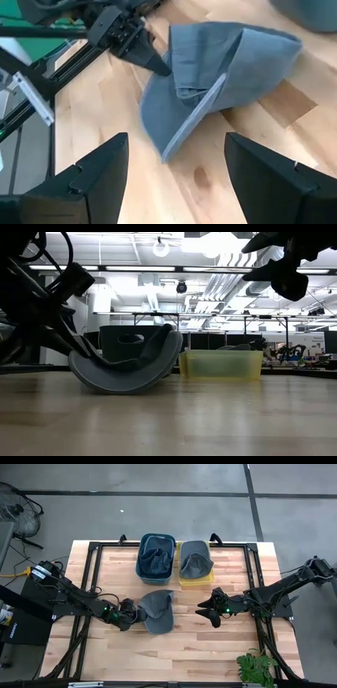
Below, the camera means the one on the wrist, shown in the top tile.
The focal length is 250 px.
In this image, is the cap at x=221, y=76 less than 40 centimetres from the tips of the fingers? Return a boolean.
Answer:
true
